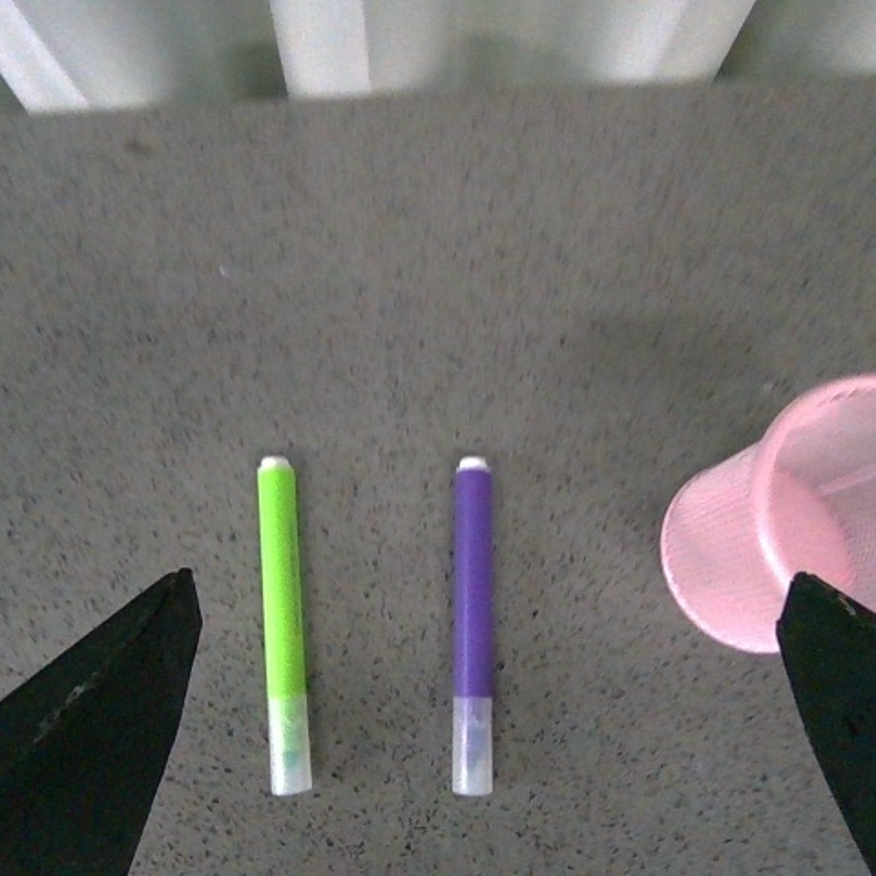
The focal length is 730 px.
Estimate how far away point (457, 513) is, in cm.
30.1
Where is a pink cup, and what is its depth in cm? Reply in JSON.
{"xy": [867, 491], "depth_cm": 25.6}
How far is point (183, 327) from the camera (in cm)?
33.3
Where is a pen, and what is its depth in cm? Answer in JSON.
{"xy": [475, 482], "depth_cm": 30.2}
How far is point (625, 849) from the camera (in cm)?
26.5
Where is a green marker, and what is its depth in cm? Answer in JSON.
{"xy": [276, 475], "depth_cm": 29.8}
